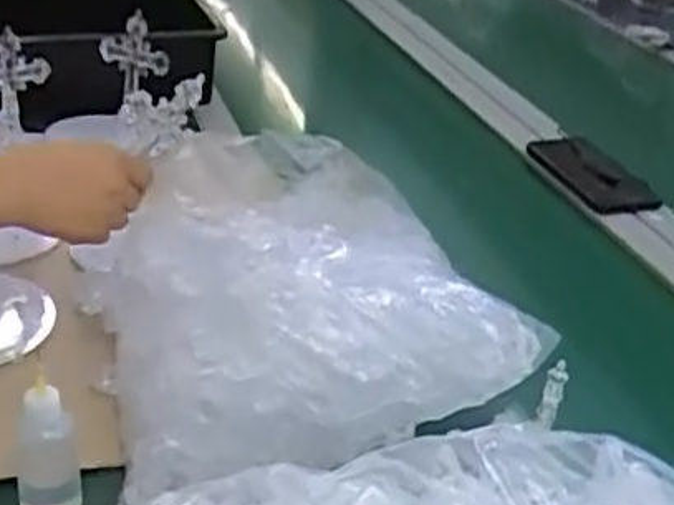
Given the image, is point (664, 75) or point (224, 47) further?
point (664, 75)

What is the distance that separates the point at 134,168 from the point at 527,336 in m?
0.302

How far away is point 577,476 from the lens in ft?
1.284

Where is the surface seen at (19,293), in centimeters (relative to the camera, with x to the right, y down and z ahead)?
(-25.5, 3.3, 76.9)

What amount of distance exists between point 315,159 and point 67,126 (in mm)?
416

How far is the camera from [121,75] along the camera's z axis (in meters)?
0.999

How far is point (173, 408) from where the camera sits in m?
0.538

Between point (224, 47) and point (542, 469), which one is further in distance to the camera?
point (224, 47)

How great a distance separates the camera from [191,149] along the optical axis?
2.228ft

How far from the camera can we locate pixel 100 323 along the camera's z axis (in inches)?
28.91

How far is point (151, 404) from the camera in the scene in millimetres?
544

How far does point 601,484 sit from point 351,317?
177mm

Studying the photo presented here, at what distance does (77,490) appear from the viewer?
1.874 ft

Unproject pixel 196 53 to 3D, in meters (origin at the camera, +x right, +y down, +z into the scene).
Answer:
(-0.152, -0.215, 1.049)

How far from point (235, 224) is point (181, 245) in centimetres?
4.6

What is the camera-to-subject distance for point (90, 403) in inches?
26.06

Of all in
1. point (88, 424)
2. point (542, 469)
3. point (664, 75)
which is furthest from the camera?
point (664, 75)

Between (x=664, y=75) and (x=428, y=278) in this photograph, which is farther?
(x=664, y=75)

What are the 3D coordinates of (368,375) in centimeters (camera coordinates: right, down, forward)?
(1.7, 6.7, 53.6)

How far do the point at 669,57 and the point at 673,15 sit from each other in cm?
16.4

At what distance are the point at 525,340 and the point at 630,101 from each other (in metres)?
1.159

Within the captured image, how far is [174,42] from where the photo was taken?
1.045 meters

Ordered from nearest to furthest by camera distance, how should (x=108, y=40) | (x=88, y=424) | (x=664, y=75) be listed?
(x=88, y=424), (x=108, y=40), (x=664, y=75)
